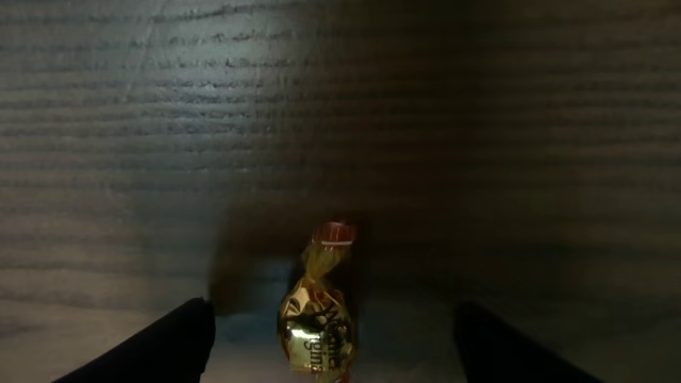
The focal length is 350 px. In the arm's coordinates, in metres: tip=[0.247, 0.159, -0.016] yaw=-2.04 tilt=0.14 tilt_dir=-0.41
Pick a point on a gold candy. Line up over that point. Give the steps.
Gold candy: at (315, 326)
Going straight down, the gripper lands at: (339, 301)
Offset right in the image ~ -0.006 m
Offset up in the image ~ 0.004 m
Image right, in the arm's axes = (cos(yaw), sin(yaw)) = (cos(-2.04), sin(-2.04)) = (-0.452, -0.892)
Image up, in the arm's axes = (-sin(yaw), cos(yaw)) = (0.892, -0.452)
Move = offset right * image right + offset up * image up = -0.006 * (-0.452, -0.892) + 0.004 * (0.892, -0.452) = (0.006, 0.004) m
New position = tip + move = (0.247, 0.159) + (0.006, 0.004) = (0.253, 0.163) m
Length of the move = sqrt(0.006**2 + 0.004**2) = 0.007 m
Lined up before moving (within 0.02 m)? 0.007 < 0.02, so yes
